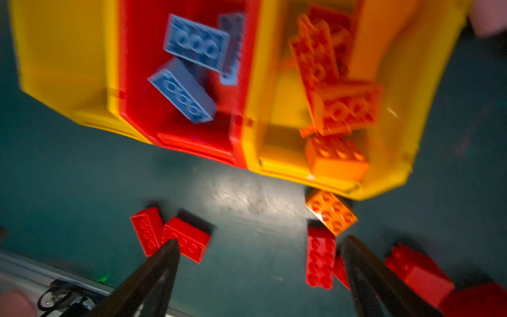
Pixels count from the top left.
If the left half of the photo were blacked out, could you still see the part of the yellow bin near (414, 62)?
yes

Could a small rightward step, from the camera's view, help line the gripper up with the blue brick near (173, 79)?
no

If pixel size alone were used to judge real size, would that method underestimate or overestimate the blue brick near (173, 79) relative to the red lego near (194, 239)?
overestimate

